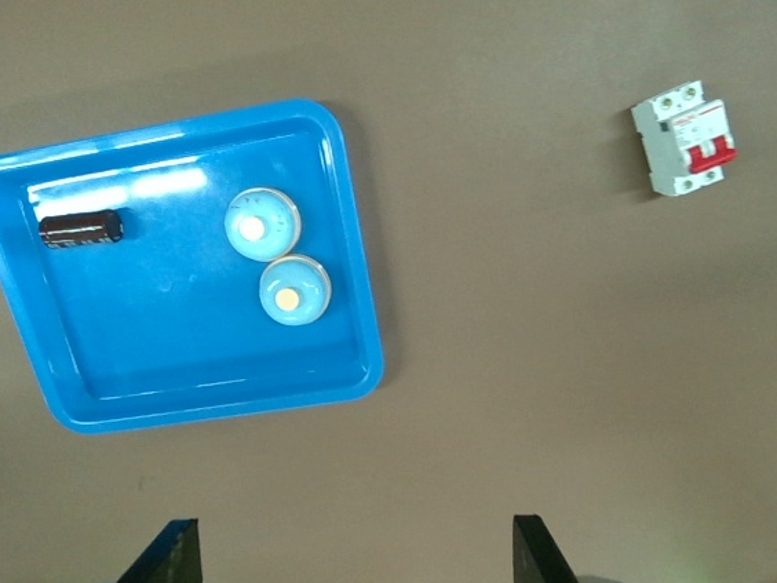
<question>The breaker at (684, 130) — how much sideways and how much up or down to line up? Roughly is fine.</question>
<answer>Right 22 centimeters, up 18 centimeters.</answer>
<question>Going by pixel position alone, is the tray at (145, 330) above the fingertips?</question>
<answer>Yes.</answer>
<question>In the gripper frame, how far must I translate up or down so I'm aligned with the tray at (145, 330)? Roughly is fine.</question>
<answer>Up 2 centimeters.</answer>
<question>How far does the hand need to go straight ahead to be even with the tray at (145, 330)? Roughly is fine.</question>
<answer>Around 36 centimeters.</answer>
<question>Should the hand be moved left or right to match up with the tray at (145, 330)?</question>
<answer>Left.</answer>
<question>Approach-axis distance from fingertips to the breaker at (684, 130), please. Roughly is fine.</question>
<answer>Around 24 centimeters.</answer>
